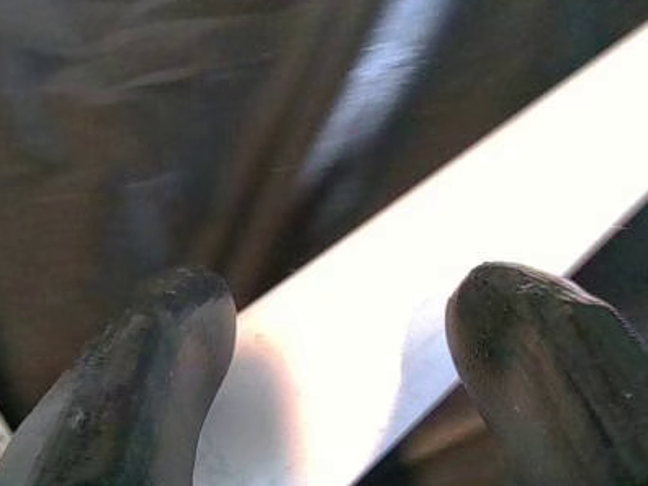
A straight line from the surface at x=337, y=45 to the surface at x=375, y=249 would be 9.5 cm long.
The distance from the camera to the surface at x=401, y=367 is 12.3 cm.
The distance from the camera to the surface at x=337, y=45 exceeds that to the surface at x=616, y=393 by 14.3 cm.
